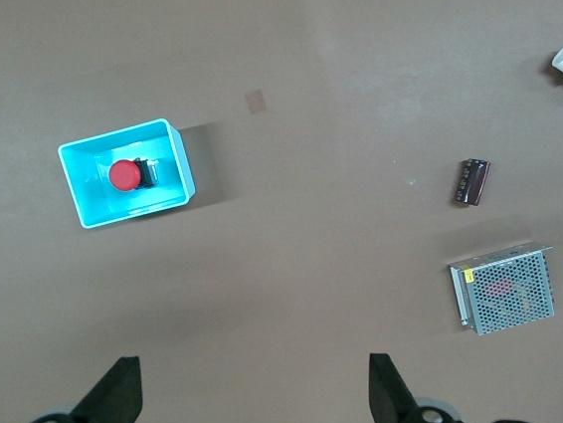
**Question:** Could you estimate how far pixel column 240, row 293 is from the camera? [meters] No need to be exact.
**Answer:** It's roughly 0.57 meters from the lens.

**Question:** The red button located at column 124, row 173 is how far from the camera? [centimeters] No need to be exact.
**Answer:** Approximately 47 centimeters.

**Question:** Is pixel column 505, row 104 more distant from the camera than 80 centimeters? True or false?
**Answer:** False.

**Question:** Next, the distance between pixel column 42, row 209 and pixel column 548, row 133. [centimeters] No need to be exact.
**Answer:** ~73 centimeters

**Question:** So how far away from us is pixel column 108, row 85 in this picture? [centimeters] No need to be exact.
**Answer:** It's 54 centimeters away.

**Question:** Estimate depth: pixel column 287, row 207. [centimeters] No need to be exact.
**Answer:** Around 55 centimeters.

